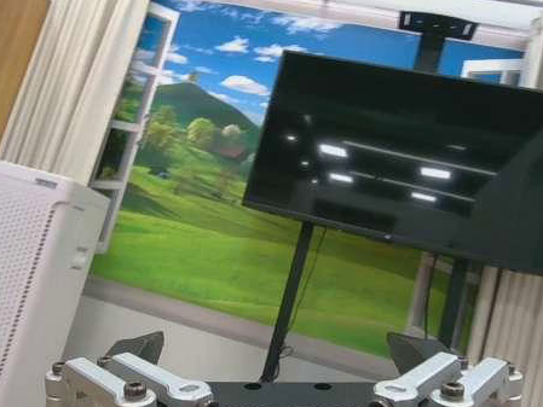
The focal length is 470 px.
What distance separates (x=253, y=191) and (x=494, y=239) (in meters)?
0.753

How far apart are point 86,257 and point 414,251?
1.133 m

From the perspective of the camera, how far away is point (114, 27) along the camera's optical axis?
1.894 metres

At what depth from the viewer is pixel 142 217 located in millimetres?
1860

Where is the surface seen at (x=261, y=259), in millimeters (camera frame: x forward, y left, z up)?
(1769, 37, -210)

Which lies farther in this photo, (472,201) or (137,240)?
(137,240)

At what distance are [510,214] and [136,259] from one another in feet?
4.329

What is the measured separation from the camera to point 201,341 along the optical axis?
1731mm

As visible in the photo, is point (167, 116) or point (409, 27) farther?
point (167, 116)

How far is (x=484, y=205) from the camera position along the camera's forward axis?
146.1 centimetres

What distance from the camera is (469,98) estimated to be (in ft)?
5.050

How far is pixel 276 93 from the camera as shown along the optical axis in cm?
162.7

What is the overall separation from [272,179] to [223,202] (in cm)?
33.2

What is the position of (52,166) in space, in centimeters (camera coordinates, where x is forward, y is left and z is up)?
(176.0, 82.4, 14.1)

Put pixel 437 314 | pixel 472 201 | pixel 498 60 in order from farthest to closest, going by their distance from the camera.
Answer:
pixel 498 60
pixel 437 314
pixel 472 201

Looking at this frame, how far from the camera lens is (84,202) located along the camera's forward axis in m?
1.445

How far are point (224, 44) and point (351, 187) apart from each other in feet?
2.869

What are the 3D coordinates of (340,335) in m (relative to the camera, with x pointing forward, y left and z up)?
(1.677, -0.246, -0.473)

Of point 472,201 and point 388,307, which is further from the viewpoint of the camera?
point 388,307

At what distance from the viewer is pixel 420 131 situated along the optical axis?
1.539m

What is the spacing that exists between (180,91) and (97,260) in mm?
763

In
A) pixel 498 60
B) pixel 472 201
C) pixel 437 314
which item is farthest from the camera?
pixel 498 60

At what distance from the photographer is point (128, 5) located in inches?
76.34
